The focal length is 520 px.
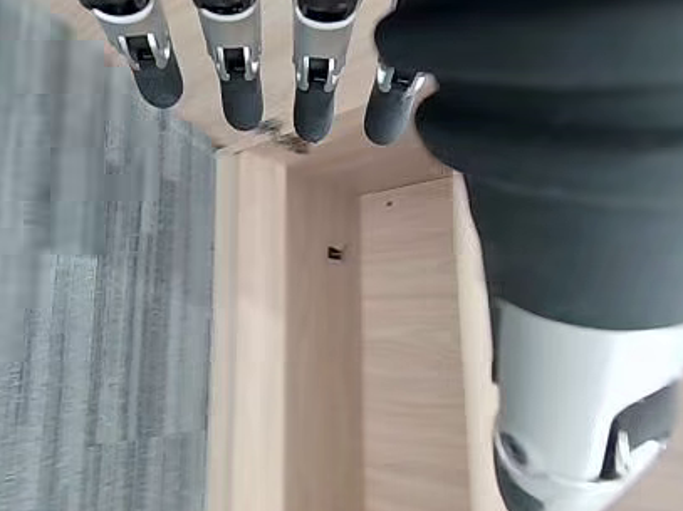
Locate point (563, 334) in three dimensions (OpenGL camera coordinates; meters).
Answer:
(0.028, -0.010, -0.072)

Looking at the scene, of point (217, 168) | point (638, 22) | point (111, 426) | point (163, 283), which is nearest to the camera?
point (638, 22)

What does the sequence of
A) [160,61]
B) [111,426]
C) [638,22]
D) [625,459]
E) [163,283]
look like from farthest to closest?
[163,283]
[111,426]
[160,61]
[625,459]
[638,22]

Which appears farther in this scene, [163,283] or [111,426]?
[163,283]

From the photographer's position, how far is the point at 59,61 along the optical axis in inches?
26.31

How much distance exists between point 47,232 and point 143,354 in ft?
0.723

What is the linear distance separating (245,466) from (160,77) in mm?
729

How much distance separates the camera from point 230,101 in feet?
0.598

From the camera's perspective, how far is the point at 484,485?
0.581m

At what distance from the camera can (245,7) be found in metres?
0.133

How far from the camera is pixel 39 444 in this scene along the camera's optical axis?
59.9cm

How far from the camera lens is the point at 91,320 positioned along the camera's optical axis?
67.0 cm

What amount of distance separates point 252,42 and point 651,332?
129 mm

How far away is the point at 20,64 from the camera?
0.628 m

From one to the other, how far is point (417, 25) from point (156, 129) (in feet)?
2.623

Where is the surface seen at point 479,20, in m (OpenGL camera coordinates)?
(0.014, 0.024, -0.057)

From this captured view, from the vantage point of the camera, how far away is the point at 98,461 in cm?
66.0

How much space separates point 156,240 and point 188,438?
1.019 feet

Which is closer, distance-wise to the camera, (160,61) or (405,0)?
(405,0)

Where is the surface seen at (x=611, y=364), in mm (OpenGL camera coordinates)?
(34, -14, -72)

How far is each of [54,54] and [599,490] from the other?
2.561ft

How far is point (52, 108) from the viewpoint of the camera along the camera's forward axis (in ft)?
2.151

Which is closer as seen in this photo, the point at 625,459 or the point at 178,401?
the point at 625,459
